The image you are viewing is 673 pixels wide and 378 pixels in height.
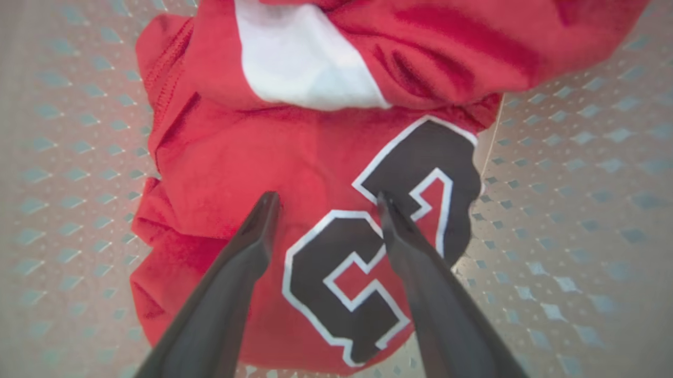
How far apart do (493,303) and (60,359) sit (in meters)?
0.195

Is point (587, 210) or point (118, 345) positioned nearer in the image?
point (587, 210)

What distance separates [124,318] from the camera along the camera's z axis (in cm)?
13.0

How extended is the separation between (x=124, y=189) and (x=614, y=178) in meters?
0.231

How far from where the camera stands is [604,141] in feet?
0.304

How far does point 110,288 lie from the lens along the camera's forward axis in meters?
0.132

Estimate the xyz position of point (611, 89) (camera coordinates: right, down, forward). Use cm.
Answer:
(10.6, -3.5, 9.4)

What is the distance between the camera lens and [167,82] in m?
0.136

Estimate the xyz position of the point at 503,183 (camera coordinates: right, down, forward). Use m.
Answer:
(0.091, 0.001, 0.139)

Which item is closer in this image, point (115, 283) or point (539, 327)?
point (539, 327)

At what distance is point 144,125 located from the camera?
14.9 cm

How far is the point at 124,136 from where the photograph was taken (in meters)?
0.139

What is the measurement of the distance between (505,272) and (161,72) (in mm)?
204

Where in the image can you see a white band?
(310, 69)

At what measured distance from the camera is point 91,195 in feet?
0.420

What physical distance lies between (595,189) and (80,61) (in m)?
0.218

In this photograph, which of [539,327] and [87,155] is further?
[87,155]

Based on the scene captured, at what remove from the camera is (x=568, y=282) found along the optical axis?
0.303 ft

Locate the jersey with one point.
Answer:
(221, 173)
